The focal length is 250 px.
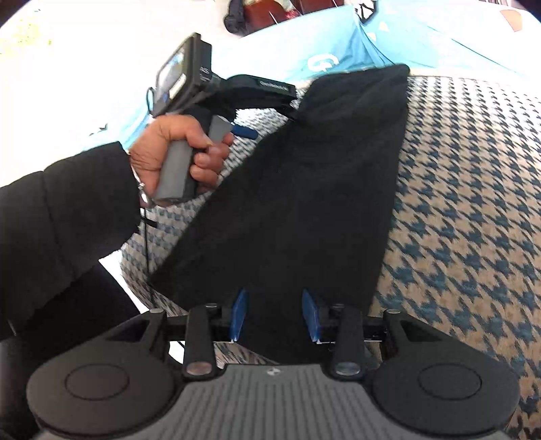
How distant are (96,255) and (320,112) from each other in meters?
0.328

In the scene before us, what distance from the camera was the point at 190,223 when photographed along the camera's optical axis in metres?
0.291

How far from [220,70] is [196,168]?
568 mm

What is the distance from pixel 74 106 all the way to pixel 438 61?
1350mm

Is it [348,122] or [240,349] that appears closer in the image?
[240,349]

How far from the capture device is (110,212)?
197 millimetres

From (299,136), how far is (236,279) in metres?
0.206

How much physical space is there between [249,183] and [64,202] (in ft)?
0.662

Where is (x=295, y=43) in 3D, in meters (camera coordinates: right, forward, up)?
(0.053, 0.456, 0.440)

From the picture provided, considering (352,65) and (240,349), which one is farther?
(352,65)

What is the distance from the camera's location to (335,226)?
0.646 feet

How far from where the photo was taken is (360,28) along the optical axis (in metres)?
0.356

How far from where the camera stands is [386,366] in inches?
2.12

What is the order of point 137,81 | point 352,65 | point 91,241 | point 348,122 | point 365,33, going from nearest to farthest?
point 91,241, point 348,122, point 365,33, point 352,65, point 137,81

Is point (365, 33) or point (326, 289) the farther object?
point (365, 33)

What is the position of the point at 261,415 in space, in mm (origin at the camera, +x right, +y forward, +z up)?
(-2, 42, -37)

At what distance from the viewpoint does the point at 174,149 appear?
0.227 metres

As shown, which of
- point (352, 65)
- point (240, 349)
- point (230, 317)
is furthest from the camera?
point (352, 65)

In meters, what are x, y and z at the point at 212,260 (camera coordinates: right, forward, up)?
(-0.057, 0.235, -0.024)

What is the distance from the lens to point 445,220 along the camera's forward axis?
159 mm

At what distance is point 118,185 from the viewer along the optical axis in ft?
0.657

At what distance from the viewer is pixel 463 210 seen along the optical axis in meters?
0.157

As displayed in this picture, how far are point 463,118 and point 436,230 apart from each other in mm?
195
